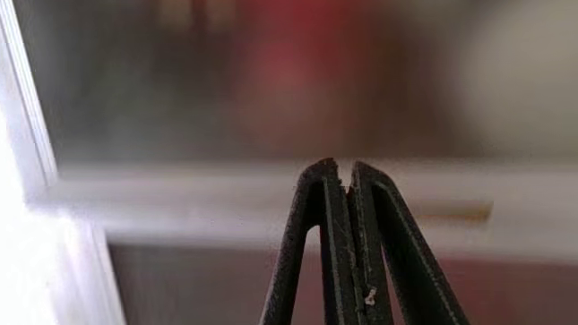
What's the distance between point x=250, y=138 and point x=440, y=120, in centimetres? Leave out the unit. 13.7
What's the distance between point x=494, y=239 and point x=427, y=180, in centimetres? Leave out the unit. 7.7
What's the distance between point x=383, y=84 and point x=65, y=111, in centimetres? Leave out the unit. 23.1
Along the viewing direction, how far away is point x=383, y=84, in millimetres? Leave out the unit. 396
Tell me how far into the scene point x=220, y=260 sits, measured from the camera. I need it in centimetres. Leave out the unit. 49.4
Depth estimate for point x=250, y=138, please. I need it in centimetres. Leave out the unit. 42.7
